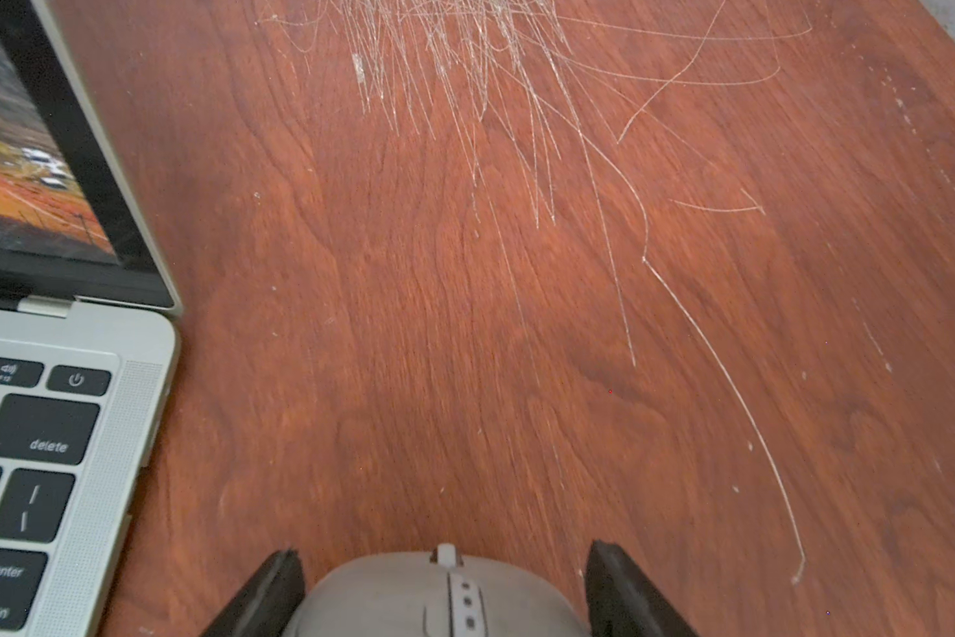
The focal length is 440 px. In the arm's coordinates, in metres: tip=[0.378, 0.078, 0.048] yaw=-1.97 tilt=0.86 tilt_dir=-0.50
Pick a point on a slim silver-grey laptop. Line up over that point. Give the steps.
Slim silver-grey laptop: at (10, 298)
Where the gripper would land: (432, 561)
Gap right in the image ≈ -0.134 m
Gap up in the image ≈ 0.070 m
Image right, in the arm's axes = (cos(yaw), sin(yaw)) = (cos(-1.97), sin(-1.97)) = (-0.389, -0.921)
Image up, in the arm's axes = (-sin(yaw), cos(yaw)) = (0.921, -0.389)
Move = gap right × image right + gap up × image up = -0.134 × (-0.389, -0.921) + 0.070 × (0.921, -0.389) = (0.117, 0.096) m
New position = tip + move = (0.378, 0.078) + (0.117, 0.096) = (0.495, 0.174) m
Distance to move = √(0.117² + 0.096²) = 0.151 m
Lined up to begin with (within 0.02 m)? 0.151 ≥ 0.02, so no
